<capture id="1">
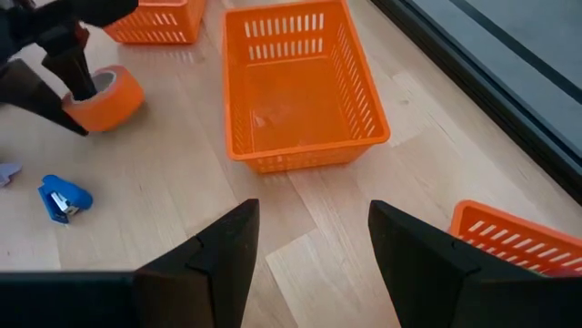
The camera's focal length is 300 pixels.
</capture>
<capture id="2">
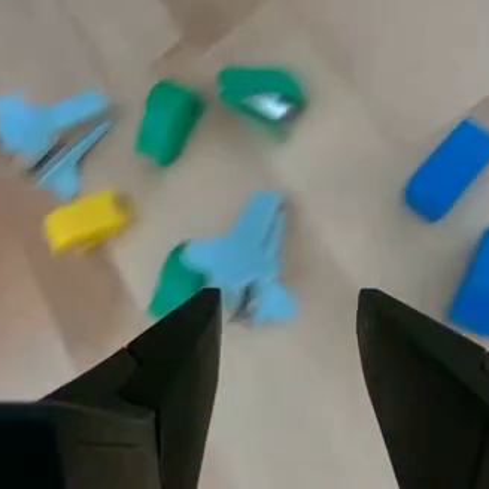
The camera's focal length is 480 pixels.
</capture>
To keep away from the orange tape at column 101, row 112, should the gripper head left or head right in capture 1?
right
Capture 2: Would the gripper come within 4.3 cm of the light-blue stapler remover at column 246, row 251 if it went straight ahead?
Yes.
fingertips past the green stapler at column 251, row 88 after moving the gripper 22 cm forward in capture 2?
Yes.
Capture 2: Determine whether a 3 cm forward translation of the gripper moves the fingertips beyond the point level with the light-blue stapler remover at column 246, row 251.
No.
